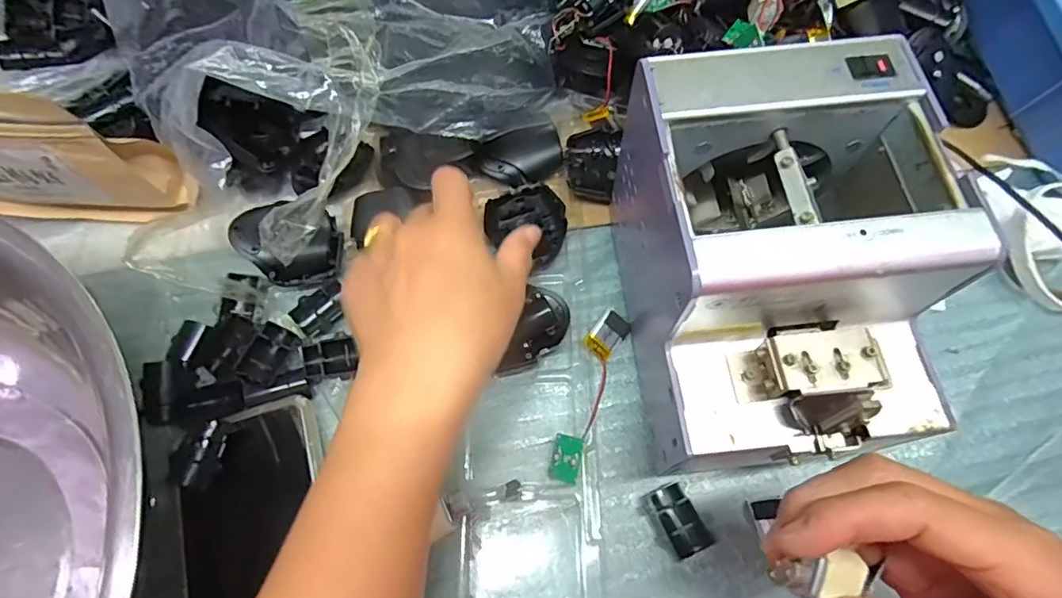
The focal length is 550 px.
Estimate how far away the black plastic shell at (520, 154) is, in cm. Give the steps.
Edges: (478, 169), (563, 147)
Physical size ≈ 6.3 cm
Size in pixels = √((563 − 478)² + (169 − 147)²) = 88 px
Depth = focal length × physical size ÷ size in pixels = 550 × 6.3 ÷ 88 = 39.4 cm
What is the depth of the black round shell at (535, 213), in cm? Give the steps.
Edges: (536, 184), (537, 269)
Physical size ≈ 5.8 cm
Size in pixels = √((537 − 536)² + (269 − 184)²) = 85 px
Depth = focal length × physical size ÷ size in pixels = 550 × 5.8 ÷ 85 = 37.5 cm
